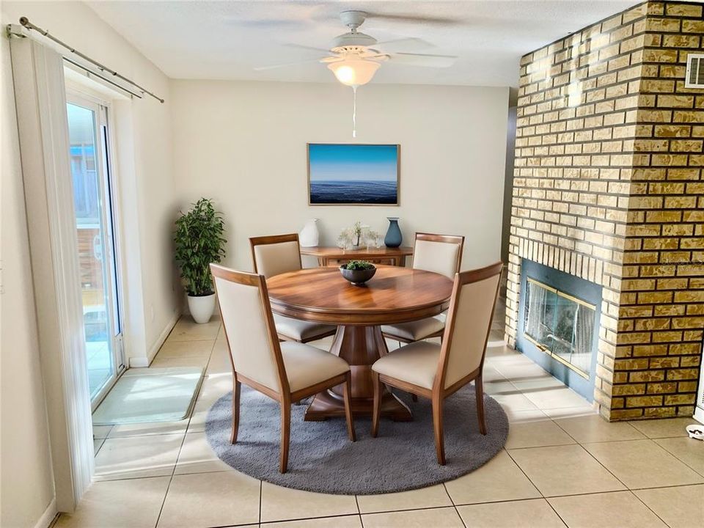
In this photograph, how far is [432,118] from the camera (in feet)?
17.6

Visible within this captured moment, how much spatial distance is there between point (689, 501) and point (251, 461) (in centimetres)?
205

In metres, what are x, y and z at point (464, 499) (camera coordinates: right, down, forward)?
(0.51, 1.06, 2.32)

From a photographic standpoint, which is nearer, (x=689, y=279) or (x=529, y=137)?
(x=689, y=279)

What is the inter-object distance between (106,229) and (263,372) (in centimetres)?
186

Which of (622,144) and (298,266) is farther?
(298,266)

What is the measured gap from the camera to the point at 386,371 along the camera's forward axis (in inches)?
106

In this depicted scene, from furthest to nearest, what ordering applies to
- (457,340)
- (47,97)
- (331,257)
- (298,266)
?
(331,257), (298,266), (457,340), (47,97)

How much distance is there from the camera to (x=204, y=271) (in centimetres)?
488

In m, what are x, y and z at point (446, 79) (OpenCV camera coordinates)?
(0.92, -1.78, 4.95)

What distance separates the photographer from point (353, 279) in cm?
316

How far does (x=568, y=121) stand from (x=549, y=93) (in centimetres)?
35

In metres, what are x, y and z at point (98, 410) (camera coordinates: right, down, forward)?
(-1.57, 0.91, 3.17)

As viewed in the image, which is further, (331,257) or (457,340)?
(331,257)

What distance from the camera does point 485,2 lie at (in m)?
2.75

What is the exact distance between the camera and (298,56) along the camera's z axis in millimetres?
4000

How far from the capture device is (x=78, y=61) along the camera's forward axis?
266 centimetres

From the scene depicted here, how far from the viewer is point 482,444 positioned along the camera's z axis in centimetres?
278

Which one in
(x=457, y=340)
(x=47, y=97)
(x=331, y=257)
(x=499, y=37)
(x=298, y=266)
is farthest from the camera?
(x=331, y=257)

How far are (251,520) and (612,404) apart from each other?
2.17m

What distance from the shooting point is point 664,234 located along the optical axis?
290 cm

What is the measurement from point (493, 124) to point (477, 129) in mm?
183

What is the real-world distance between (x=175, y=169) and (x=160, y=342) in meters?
1.81
